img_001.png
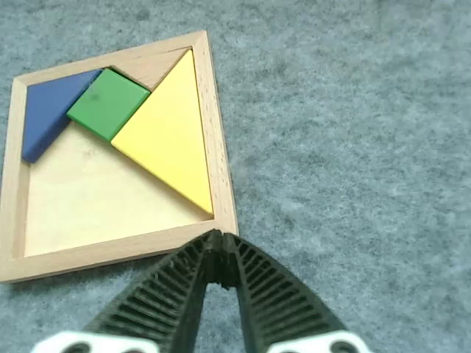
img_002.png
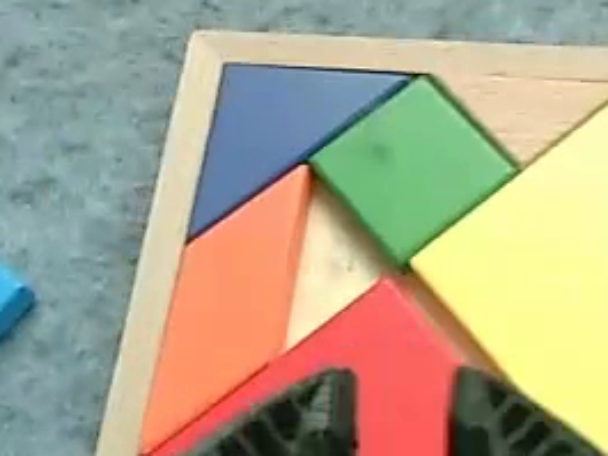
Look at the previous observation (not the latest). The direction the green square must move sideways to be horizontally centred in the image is right.
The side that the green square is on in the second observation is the right.
